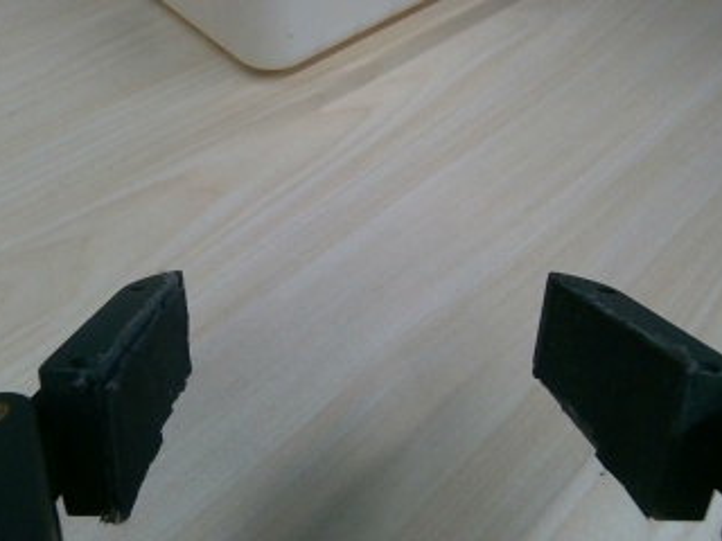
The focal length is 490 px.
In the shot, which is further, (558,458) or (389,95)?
(389,95)

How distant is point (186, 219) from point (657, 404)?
0.164 metres

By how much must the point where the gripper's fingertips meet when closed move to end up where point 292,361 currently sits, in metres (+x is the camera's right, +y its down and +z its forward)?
(-0.023, 0.022, 0.044)

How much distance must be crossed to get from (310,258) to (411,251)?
38mm

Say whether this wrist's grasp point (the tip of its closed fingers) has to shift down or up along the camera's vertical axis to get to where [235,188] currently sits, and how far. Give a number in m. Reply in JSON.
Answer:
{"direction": "up", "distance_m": 0.041}

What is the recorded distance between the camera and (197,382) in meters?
0.152

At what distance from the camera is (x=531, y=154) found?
0.218 m

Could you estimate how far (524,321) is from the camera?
172mm

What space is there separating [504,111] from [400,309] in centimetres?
11.9

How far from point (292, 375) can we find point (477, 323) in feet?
0.213

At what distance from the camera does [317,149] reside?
0.697 ft

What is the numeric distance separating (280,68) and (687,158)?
18.5cm

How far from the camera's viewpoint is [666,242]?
0.640 feet

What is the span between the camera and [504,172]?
0.211 metres

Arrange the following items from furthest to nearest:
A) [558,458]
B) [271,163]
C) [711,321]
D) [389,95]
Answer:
1. [389,95]
2. [271,163]
3. [711,321]
4. [558,458]

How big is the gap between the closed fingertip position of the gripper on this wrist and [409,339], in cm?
5.6

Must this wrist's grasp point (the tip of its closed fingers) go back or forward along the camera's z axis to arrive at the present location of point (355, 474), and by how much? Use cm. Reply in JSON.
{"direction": "forward", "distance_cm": 2.7}

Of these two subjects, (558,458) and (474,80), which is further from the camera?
(474,80)

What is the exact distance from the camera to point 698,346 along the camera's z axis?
73 millimetres

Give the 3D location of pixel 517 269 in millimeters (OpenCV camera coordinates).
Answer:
(57, 0, 184)

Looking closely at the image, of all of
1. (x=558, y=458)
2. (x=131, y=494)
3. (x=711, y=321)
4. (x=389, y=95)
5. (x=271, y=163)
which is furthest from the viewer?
(x=389, y=95)

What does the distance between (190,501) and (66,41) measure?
0.808ft

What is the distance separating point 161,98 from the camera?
0.227 meters

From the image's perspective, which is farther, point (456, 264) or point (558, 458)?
point (456, 264)

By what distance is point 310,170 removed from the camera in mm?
205

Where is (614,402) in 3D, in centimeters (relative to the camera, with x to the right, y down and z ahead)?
(4.0, 2.1, 8.1)

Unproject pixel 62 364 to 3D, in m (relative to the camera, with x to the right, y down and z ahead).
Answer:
(-0.041, 0.013, 0.064)
